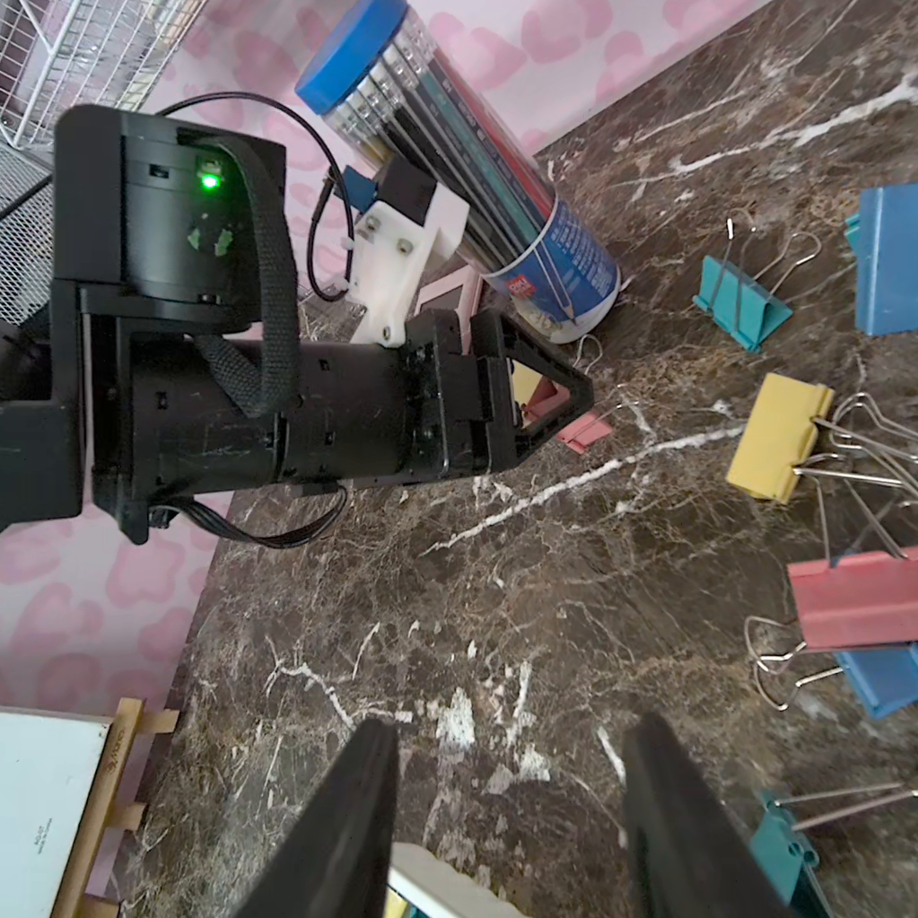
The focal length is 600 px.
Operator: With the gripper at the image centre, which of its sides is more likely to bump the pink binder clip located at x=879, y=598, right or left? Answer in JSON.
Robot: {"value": "right"}
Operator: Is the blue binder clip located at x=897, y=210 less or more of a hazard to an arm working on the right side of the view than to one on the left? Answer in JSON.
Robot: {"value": "more"}
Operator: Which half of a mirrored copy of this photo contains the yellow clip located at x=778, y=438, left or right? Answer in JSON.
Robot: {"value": "left"}
